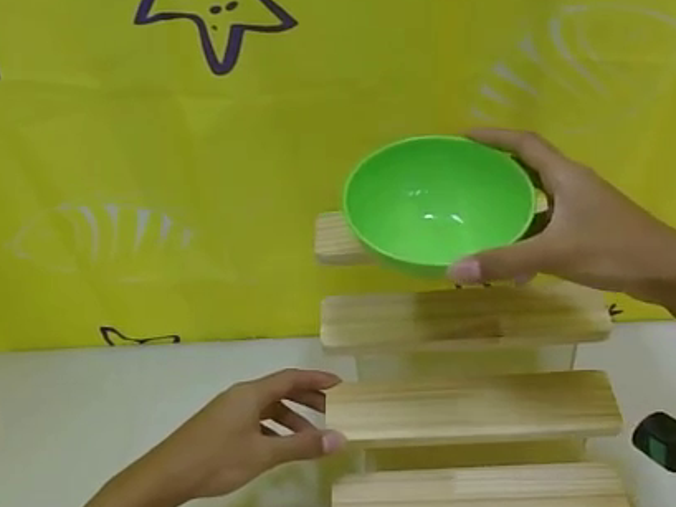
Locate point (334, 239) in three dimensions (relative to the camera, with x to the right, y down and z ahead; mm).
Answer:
(-3, -10, 556)

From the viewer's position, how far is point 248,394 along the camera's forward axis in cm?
50.5

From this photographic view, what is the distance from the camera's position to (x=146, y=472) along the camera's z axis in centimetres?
46.1

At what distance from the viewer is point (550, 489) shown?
20.20 inches

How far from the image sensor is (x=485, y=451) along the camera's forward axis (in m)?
0.64

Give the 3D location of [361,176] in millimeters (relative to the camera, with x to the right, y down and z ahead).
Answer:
(15, -53, 491)

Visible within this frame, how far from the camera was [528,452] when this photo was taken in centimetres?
64.2

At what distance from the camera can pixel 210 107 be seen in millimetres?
536

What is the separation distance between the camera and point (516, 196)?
486 mm

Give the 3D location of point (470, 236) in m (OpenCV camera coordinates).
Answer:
(0.082, -0.011, 0.487)

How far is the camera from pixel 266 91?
1.740 ft

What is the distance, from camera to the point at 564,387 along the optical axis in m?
0.54
